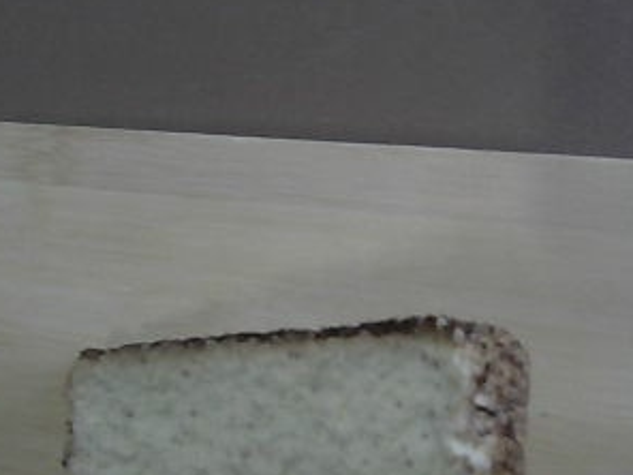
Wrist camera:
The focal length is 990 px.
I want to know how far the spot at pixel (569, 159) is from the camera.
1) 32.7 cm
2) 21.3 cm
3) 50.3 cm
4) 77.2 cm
2
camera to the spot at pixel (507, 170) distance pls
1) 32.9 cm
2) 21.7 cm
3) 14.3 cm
2
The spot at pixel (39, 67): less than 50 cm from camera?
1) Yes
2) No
1
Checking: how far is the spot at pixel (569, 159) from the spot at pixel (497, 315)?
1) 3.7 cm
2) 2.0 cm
1
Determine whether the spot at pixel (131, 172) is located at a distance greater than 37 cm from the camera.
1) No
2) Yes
1
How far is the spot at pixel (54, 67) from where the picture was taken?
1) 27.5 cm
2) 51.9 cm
1
